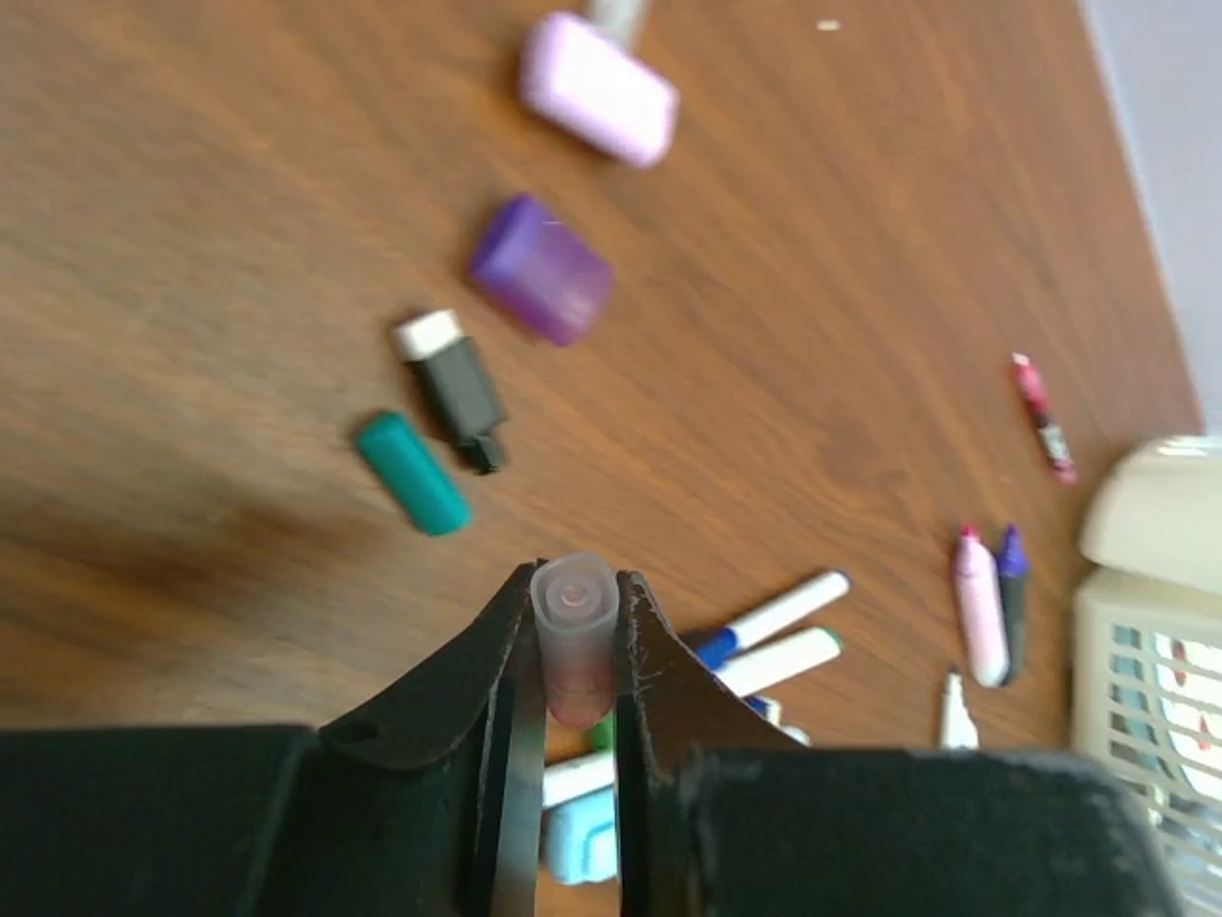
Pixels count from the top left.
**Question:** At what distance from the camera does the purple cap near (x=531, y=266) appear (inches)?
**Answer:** Approx. 7 inches

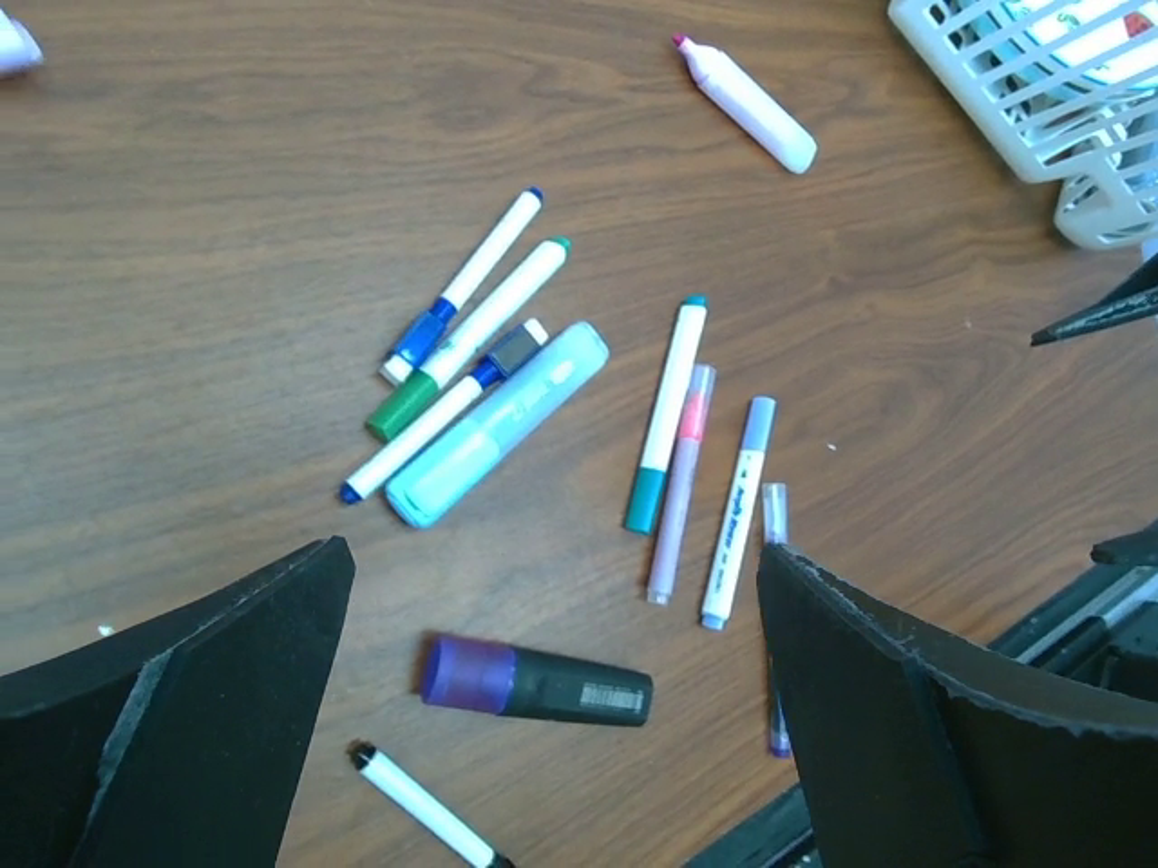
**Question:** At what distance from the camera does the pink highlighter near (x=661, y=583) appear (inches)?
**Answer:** Approx. 13 inches

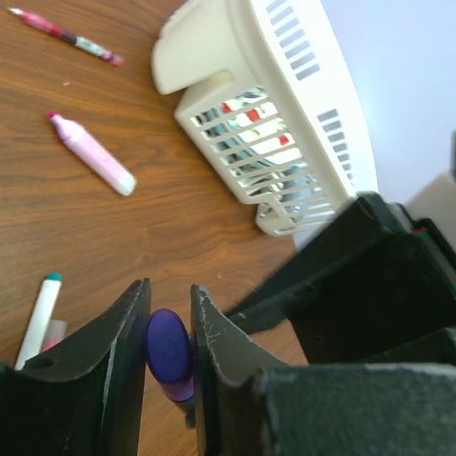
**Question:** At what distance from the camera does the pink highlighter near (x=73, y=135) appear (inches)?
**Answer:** Approx. 13 inches

